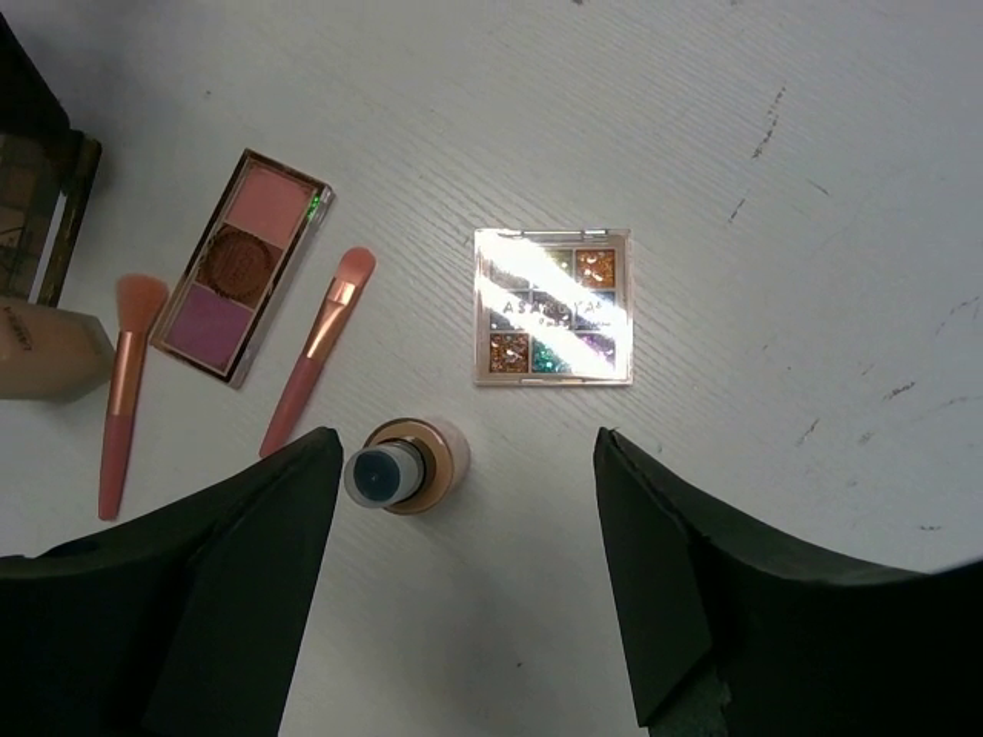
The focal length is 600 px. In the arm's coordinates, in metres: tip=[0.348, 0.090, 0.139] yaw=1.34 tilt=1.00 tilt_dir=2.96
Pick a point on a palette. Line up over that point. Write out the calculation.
Palette: pixel (550, 287)
Going straight down, the gripper lands at: (498, 443)
Gap right in the image ≈ 0.023 m
Gap up in the image ≈ 0.071 m
Image right, in the arm's axes = (cos(yaw), sin(yaw)) = (cos(1.34), sin(1.34)) = (0.229, 0.973)
Image up, in the arm's axes = (-sin(yaw), cos(yaw)) = (-0.973, 0.229)
Move = gap right × image right + gap up × image up = 0.023 × (0.229, 0.973) + 0.071 × (-0.973, 0.229) = (-0.064, 0.039) m
Target = tip + move = (0.348, 0.090) + (-0.064, 0.039) = (0.284, 0.129) m
Distance to move = √((-0.064)² + 0.039²) = 0.075 m
Lined up before moving (within 0.02 m)? 0.075 ≥ 0.02, so no
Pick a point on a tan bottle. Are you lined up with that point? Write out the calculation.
Tan bottle: pixel (56, 352)
Going straight down, the gripper lands at: (498, 443)
Gap right in the image ≈ -0.187 m
Gap up in the image ≈ 0.037 m
Image right, in the arm's axes = (cos(yaw), sin(yaw)) = (cos(1.34), sin(1.34)) = (0.229, 0.973)
Image up, in the arm's axes = (-sin(yaw), cos(yaw)) = (-0.973, 0.229)
Move = gap right × image right + gap up × image up = -0.187 × (0.229, 0.973) + 0.037 × (-0.973, 0.229) = (-0.079, -0.173) m
Target = tip + move = (0.348, 0.090) + (-0.079, -0.173) = (0.269, -0.083) m
Distance to move = √((-0.079)² + (-0.173)²) = 0.190 m
Lined up (within 0.02 m)? 0.190 ≥ 0.02, so no
